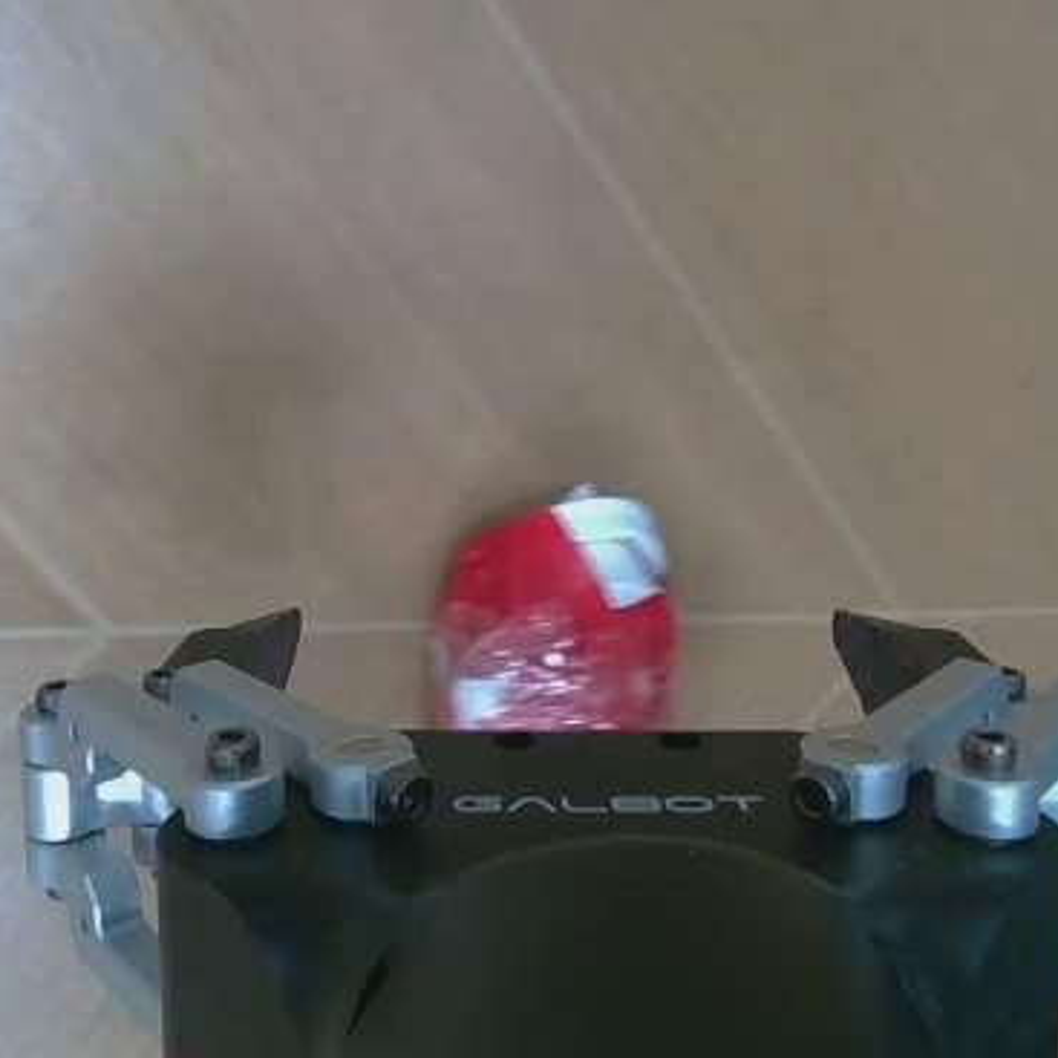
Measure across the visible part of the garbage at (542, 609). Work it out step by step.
Real size ≈ 5.2 cm
Edge pixels: (433, 609), (673, 609)
Size in the image = 673 − 433 = 240 px
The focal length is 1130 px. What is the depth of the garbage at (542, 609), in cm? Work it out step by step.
Depth = focal length × real size ÷ size in the image = 1130 × 5.2 ÷ 240 = 24.5 cm
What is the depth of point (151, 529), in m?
0.229
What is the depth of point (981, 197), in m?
0.306
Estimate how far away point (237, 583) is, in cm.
23.7
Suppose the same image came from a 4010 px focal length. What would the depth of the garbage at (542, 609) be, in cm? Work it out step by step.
Depth = focal length × real size ÷ size in the image = 4010 × 5.2 ÷ 240 = 86.9 cm
